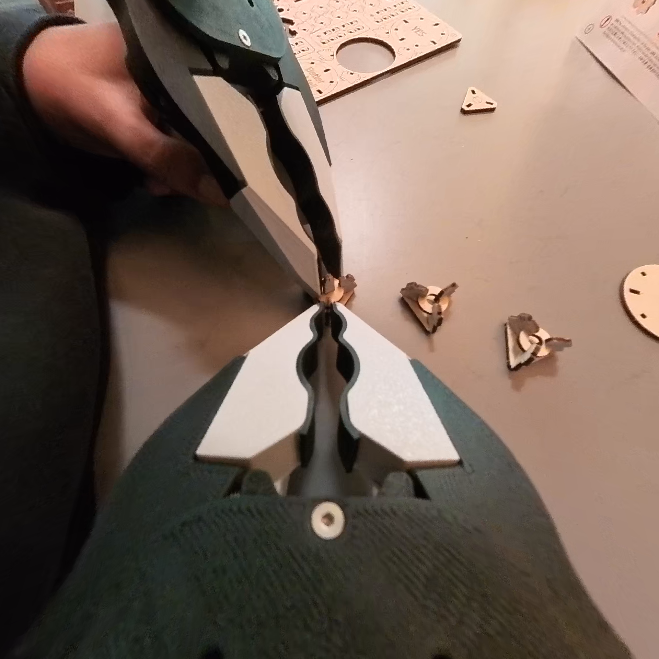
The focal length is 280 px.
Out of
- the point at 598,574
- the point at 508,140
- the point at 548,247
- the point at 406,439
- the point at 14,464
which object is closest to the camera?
the point at 406,439

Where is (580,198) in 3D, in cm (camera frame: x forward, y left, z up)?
(19.8, -18.0, 9.4)

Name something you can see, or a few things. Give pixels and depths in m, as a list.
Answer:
- laser-cut wooden sheet (374, 46): 0.256 m
- wooden disc (642, 301): 0.168 m
- paper leaflet (624, 60): 0.236 m
- flat wooden triangle (477, 101): 0.227 m

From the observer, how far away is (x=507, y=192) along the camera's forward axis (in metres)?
0.20

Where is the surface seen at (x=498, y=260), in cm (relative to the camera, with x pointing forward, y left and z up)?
(18.1, -11.1, 4.5)

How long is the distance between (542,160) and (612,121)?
3.13 inches

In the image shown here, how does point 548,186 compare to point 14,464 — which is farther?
point 548,186

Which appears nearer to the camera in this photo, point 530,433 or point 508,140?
point 530,433

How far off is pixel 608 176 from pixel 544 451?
21.0 centimetres

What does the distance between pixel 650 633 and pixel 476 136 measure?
0.991ft

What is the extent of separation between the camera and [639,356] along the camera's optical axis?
0.16m

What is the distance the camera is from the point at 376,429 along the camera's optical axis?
0.07 metres

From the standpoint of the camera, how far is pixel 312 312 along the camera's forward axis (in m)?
0.12

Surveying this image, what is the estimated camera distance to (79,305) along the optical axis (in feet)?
0.48

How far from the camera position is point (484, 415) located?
0.490 ft

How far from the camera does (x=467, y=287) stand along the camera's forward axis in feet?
0.57

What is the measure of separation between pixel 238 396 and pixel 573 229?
0.24m

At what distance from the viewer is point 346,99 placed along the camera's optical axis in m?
0.23
